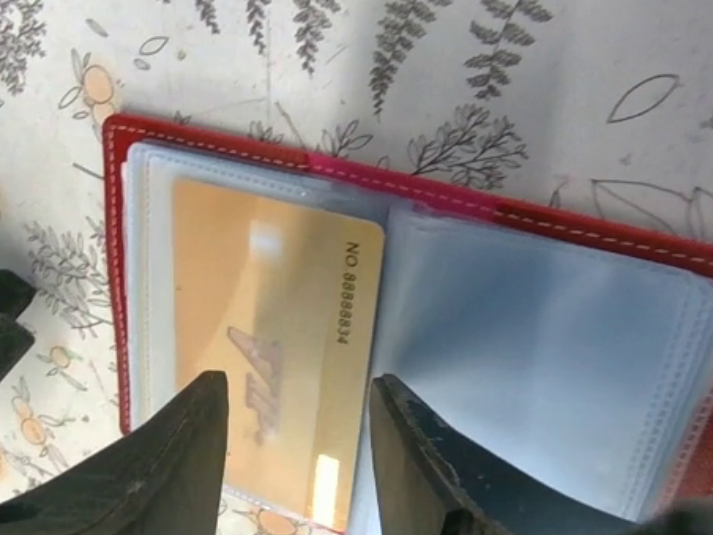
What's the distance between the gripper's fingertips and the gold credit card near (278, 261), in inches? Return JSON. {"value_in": 1.4}
